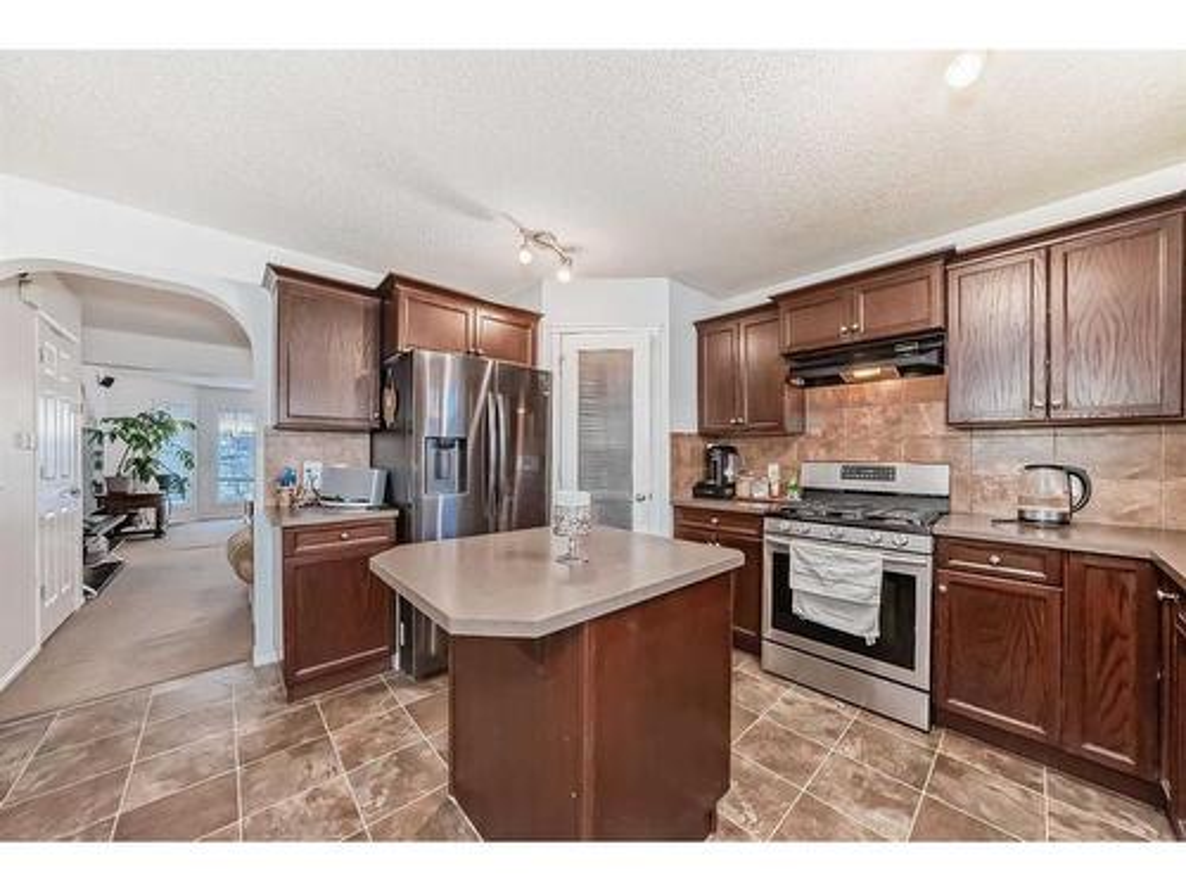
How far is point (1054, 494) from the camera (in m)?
2.148
